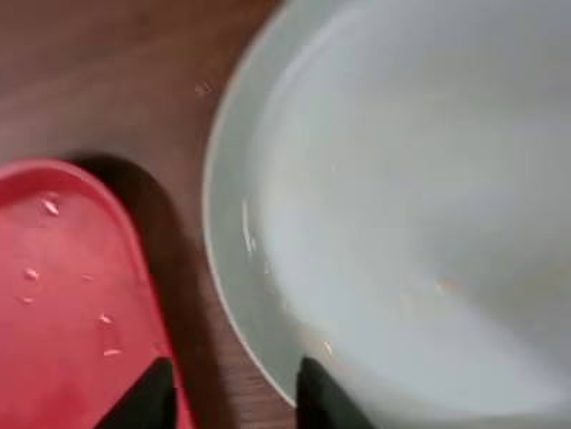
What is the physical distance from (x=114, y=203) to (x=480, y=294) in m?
0.145

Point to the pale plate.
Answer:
(469, 197)

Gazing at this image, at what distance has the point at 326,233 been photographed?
0.598ft

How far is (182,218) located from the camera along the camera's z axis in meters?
0.196

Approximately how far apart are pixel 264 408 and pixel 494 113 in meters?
0.146

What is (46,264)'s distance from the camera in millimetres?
205

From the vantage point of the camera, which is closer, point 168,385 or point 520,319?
point 168,385

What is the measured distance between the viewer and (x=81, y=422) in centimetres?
21.0

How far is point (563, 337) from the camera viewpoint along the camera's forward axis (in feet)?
0.573

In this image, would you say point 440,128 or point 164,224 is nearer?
point 440,128

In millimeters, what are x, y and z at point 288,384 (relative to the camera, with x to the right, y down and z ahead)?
(1, 63, 173)

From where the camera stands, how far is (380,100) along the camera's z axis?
0.174 meters

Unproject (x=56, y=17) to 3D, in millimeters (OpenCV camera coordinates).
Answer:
(-104, -89, 197)

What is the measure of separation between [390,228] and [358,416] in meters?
0.116

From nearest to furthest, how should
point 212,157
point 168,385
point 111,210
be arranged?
point 168,385, point 212,157, point 111,210

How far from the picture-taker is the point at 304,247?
184 mm

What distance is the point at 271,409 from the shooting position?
0.196m
